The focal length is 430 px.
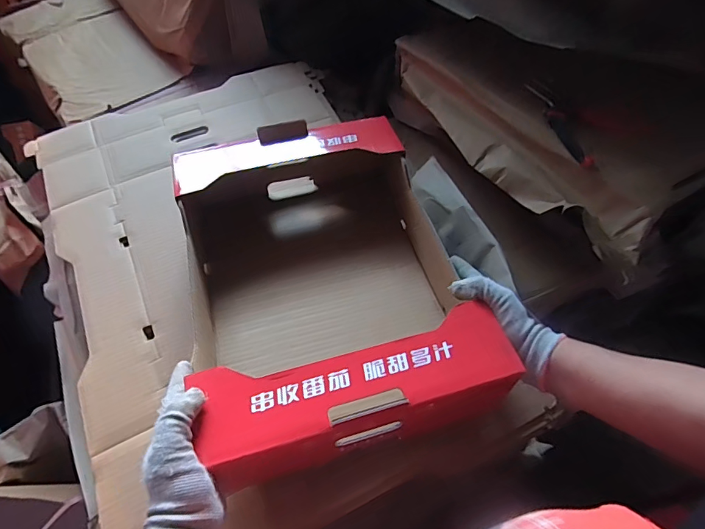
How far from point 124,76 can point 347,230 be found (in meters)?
0.678

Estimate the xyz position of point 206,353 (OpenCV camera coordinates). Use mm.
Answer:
(-153, 94, 451)

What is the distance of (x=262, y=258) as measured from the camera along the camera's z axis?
1.978 ft

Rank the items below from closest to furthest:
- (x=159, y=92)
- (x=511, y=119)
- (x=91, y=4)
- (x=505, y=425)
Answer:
(x=505, y=425)
(x=511, y=119)
(x=159, y=92)
(x=91, y=4)

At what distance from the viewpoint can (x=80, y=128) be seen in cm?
72.6

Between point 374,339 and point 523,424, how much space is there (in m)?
0.199

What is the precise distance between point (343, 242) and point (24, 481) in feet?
2.396

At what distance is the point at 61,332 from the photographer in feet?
2.217

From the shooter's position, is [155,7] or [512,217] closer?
[512,217]

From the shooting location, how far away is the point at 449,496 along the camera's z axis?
40.44 inches

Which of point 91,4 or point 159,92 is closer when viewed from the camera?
point 159,92

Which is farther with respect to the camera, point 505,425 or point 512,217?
point 512,217

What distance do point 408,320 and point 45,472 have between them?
73.4cm

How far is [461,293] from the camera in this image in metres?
0.436

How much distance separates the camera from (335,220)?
61.1cm

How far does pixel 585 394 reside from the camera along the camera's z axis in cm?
37.6

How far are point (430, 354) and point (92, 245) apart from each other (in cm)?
50.0

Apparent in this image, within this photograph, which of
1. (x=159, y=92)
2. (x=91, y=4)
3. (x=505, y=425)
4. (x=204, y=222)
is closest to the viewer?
(x=505, y=425)

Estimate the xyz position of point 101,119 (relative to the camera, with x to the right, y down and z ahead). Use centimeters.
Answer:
(-43.2, -24.9, 74.1)

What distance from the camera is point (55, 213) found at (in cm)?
64.1

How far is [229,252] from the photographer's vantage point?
0.604 m

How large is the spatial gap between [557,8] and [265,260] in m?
0.527

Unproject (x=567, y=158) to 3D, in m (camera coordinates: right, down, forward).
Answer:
(0.310, -0.153, 0.621)
